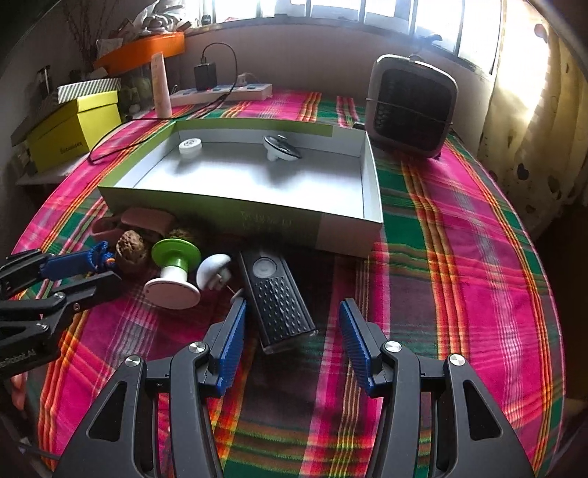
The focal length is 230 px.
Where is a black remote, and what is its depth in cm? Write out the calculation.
Pixel: (277, 298)
Edges: (251, 305), (296, 284)
Apparent size = sqrt((296 - 251)^2 + (305 - 284)^2) = 50 px
True size: about 2.5 cm
Distance = focal length * true size / apparent size = 230 * 2.5 / 50 = 11.5 cm
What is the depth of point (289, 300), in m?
0.109
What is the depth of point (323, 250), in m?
0.149
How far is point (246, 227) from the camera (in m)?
0.147
